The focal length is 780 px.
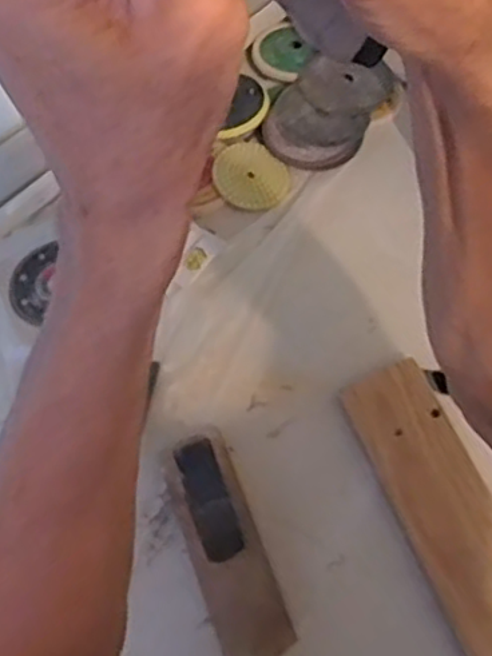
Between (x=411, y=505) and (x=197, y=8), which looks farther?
(x=411, y=505)

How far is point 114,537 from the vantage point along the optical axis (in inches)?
12.30

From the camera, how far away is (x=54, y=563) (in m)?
0.294

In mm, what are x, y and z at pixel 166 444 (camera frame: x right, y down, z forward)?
(-67, 93, 685)

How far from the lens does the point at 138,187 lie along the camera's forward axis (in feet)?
0.675

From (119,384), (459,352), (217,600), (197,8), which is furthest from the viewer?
(217,600)

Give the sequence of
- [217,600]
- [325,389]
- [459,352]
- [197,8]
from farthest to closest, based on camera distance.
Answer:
[325,389], [217,600], [459,352], [197,8]

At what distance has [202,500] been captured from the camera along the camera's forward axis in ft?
2.045

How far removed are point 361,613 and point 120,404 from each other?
0.420 meters

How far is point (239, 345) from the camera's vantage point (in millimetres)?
711

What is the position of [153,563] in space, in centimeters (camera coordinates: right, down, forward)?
(-7.2, 17.6, 65.1)

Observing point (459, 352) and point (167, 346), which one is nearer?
point (459, 352)

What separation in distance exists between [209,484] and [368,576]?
13.9cm

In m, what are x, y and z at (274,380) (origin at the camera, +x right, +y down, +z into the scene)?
(0.025, 0.042, 0.702)

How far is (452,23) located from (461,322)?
7.14 inches

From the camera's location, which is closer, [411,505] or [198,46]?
[198,46]

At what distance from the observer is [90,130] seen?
0.640 feet

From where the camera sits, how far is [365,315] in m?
0.721

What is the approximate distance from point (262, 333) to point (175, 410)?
0.101 metres

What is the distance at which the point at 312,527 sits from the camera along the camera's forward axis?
661mm

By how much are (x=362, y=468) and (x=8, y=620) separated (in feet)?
1.352

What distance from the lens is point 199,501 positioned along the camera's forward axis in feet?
2.046

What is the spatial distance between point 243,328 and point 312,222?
0.134 meters
